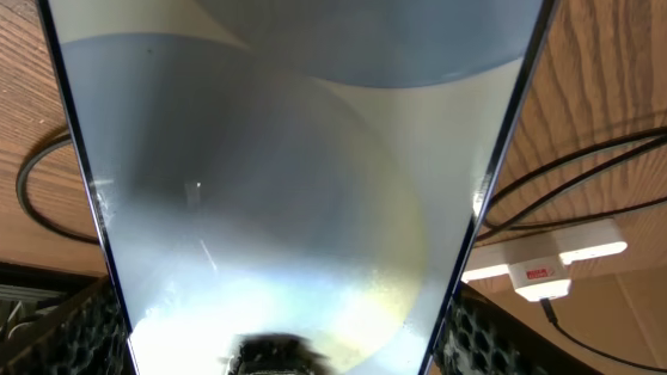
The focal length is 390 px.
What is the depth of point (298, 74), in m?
0.06
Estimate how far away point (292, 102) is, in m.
0.06
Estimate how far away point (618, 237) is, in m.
0.37
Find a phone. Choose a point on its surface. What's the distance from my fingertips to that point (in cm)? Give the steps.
Where the fingertips would meet: pixel (285, 298), depth ≈ 9.5 cm
Phone: pixel (294, 77), depth ≈ 6.2 cm
Ahead = object depth - fingertip depth = 6.2 - 9.5 = -3.3 cm
Right of the fingertips ≈ 0.2 cm
Down from the fingertips ≈ -4.7 cm
Total distance = √(ahead² + right² + down²) = √((-3.3)² + 0.2² + (-4.7)²) = 5.7 cm
